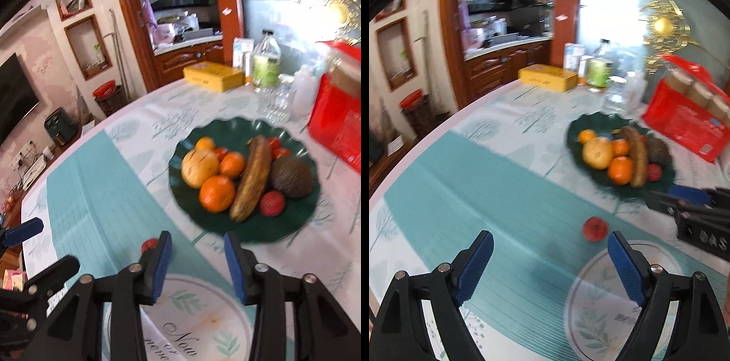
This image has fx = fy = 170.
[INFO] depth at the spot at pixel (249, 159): 0.215 m.
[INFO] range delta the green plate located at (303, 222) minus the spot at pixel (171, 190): -0.065 m.
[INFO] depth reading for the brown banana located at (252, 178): 0.196 m.
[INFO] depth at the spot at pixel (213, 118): 0.360 m.
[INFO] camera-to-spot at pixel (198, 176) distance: 0.224 m.
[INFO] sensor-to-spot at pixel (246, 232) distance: 0.191 m.
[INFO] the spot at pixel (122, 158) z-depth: 0.341 m.
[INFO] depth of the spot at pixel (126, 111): 0.472 m.
